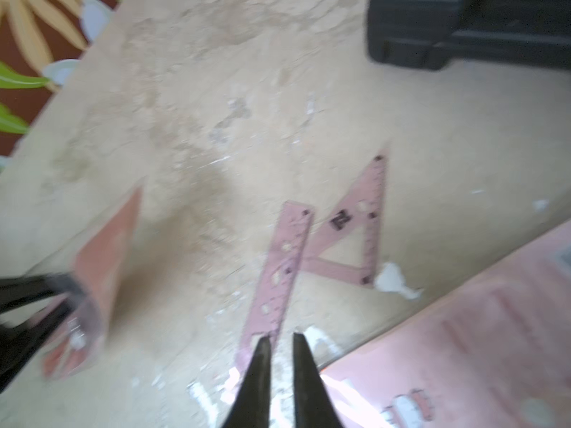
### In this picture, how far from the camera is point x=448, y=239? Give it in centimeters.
It's 18cm away.

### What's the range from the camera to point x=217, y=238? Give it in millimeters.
I'd estimate 233mm.

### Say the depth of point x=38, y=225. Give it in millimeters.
Looks like 310mm.

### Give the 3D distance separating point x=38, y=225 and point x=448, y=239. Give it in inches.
It comes to 18in.

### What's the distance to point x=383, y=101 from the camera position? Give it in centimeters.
Depth: 23cm.

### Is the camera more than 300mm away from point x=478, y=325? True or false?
False

